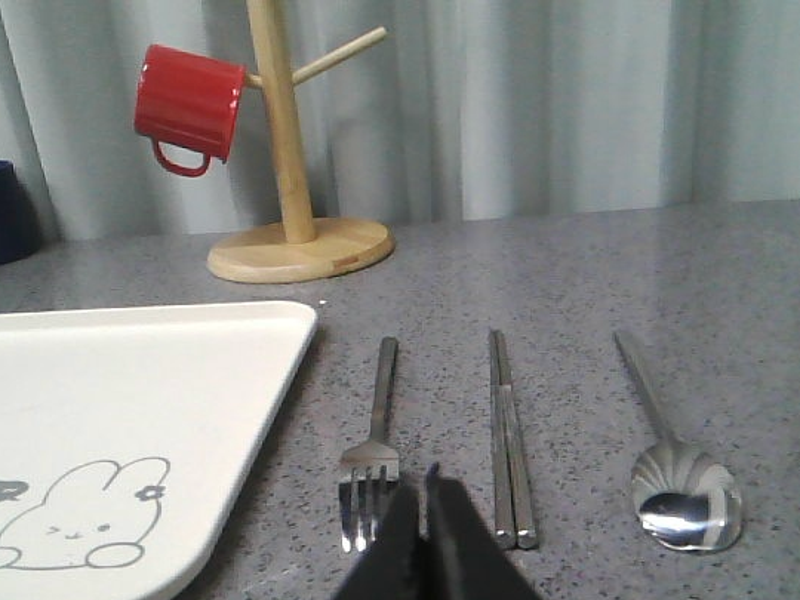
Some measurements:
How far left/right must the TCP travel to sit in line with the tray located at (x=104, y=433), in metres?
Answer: 0.15 m to the left
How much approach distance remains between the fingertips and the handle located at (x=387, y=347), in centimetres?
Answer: about 28 cm
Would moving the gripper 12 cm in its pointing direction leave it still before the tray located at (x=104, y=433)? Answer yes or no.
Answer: yes
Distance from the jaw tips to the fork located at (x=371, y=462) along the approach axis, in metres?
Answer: about 0.15 m
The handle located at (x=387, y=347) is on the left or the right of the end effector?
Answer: left
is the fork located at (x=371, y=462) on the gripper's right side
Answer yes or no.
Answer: no
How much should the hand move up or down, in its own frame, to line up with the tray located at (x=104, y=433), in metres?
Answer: 0.09 m down
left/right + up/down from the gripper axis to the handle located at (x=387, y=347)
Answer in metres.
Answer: 0.02 m to the left, 0.08 m down
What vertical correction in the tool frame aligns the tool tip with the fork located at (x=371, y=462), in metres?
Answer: 0.07 m down
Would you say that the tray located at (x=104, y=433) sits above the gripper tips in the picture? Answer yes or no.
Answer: yes
